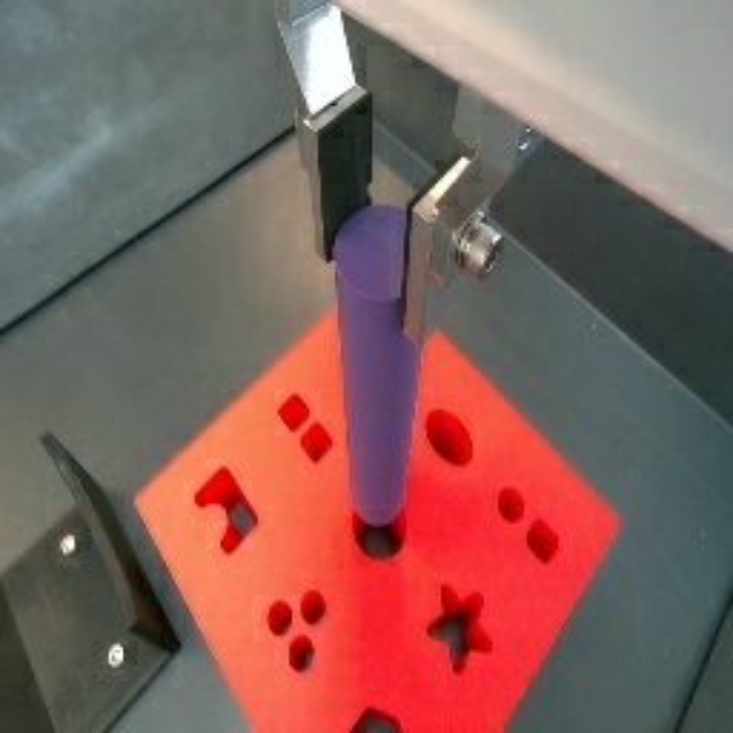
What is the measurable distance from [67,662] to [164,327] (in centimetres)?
21.4

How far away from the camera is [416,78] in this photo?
47.9 centimetres

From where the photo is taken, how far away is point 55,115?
0.42 metres

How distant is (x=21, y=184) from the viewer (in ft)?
1.36

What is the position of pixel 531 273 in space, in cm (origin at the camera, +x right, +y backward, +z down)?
(17.2, -44.4, -6.9)

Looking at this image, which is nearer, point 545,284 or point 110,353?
point 110,353

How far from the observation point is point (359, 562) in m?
0.28

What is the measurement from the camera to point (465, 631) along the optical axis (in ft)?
0.97

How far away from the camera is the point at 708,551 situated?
1.088 ft

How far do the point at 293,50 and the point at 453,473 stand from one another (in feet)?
0.77

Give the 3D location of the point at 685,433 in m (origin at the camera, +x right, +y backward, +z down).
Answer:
(0.275, -0.371, 0.043)

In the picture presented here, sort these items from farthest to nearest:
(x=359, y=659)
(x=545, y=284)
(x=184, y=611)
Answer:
(x=545, y=284)
(x=184, y=611)
(x=359, y=659)

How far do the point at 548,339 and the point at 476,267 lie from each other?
334 millimetres

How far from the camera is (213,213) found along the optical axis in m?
0.48

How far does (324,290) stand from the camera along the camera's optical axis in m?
0.44

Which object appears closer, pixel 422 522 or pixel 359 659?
pixel 359 659

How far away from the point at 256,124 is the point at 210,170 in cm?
6.9

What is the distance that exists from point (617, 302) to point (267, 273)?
0.33 metres

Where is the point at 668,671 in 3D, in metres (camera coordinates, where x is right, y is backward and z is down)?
(0.209, -0.298, 0.154)

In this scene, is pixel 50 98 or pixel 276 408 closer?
pixel 276 408

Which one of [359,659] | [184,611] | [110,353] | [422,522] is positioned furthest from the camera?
[110,353]

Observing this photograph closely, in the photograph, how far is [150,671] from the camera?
0.945 feet

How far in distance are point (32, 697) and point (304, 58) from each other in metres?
0.34
